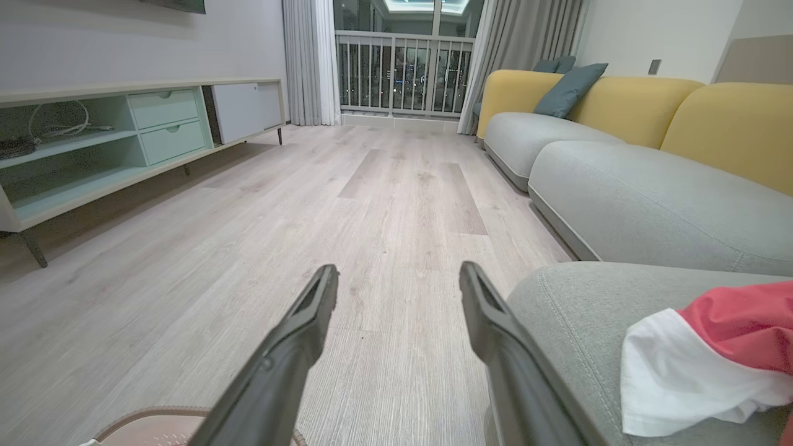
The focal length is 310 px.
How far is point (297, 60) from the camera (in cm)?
328.8
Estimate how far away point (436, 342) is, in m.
0.778
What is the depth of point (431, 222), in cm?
143.4
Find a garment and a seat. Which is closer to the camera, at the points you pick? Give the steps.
Garment: pixel (712, 356), depth ~ 22.8 cm
Seat: pixel (575, 310), depth ~ 37.6 cm
Depths: 22.8 < 37.6
Answer: garment
